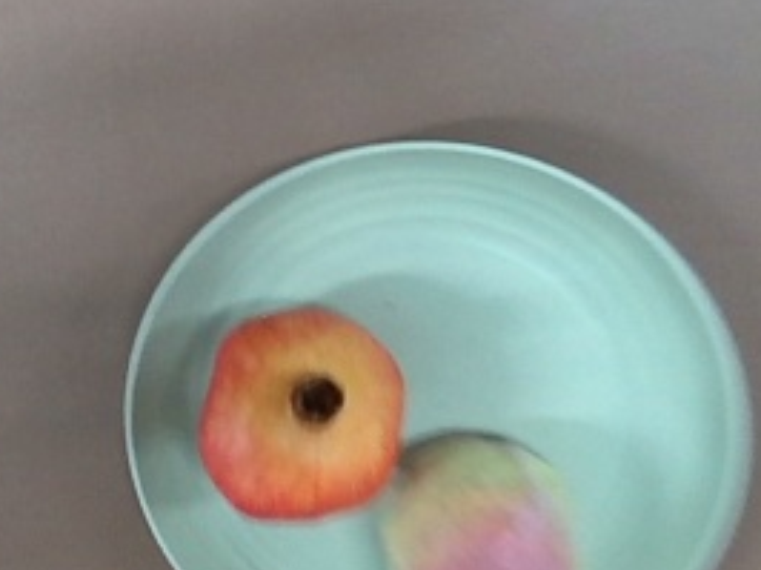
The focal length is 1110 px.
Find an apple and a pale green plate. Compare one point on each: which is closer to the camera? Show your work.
Apple: at (304, 396), depth ≈ 35.9 cm
Pale green plate: at (539, 319), depth ≈ 40.1 cm
Depths: 35.9 < 40.1
Answer: apple
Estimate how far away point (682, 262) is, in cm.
36.4
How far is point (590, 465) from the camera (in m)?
0.415
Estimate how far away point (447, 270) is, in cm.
40.1
